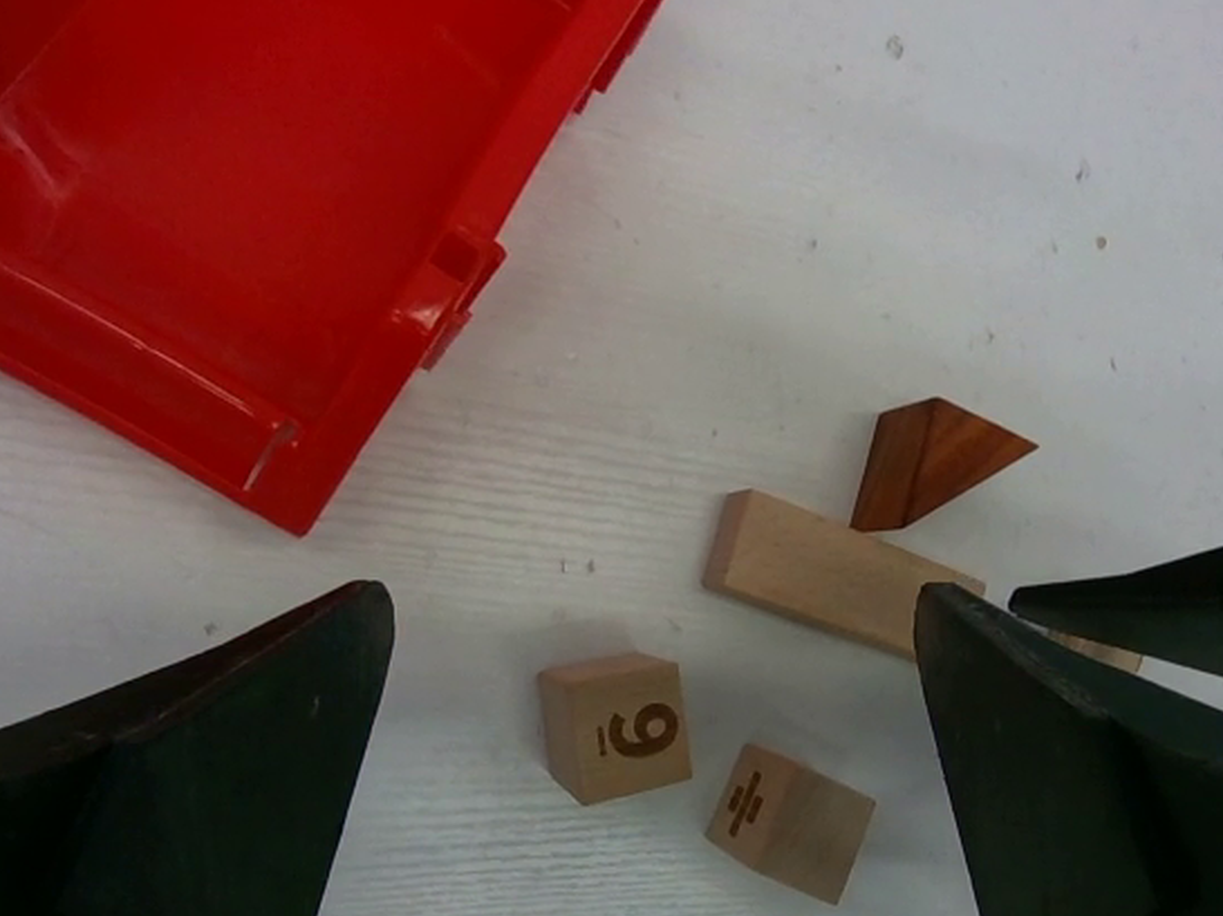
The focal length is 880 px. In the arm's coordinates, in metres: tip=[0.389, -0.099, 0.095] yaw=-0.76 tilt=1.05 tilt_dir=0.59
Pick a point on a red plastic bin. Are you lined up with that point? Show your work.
Red plastic bin: pixel (247, 169)
Going straight down, the gripper lands at: (531, 643)
Offset right in the picture ≈ -0.078 m
Offset up in the picture ≈ 0.115 m
Picture right, in the arm's axes = (cos(yaw), sin(yaw)) = (cos(-0.76), sin(-0.76)) = (0.725, -0.689)
Picture up, in the arm's axes = (-sin(yaw), cos(yaw)) = (0.689, 0.725)
Move = offset right × picture right + offset up × picture up = -0.078 × (0.725, -0.689) + 0.115 × (0.689, 0.725) = (0.023, 0.137) m
New position = tip + move = (0.389, -0.099) + (0.023, 0.137) = (0.412, 0.038) m
Length of the move = √(0.023² + 0.137²) = 0.139 m
Lined up (within 0.02 m)? 0.139 ≥ 0.02, so no
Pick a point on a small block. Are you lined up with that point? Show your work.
Small block: pixel (617, 722)
Going straight down, the gripper lands at: (531, 643)
Offset right in the picture ≈ 0.016 m
Offset up in the picture ≈ -0.019 m
Picture right, in the arm's axes = (cos(yaw), sin(yaw)) = (cos(-0.76), sin(-0.76)) = (0.725, -0.689)
Picture up, in the arm's axes = (-sin(yaw), cos(yaw)) = (0.689, 0.725)
Move = offset right × picture right + offset up × picture up = 0.016 × (0.725, -0.689) + (-0.019) × (0.689, 0.725) = (-0.001, -0.025) m
New position = tip + move = (0.389, -0.099) + (-0.001, -0.025) = (0.388, -0.124) m
Length of the move = √((-0.001)² + (-0.025)²) = 0.025 m
Lined up (within 0.02 m)? 0.025 ≥ 0.02, so no
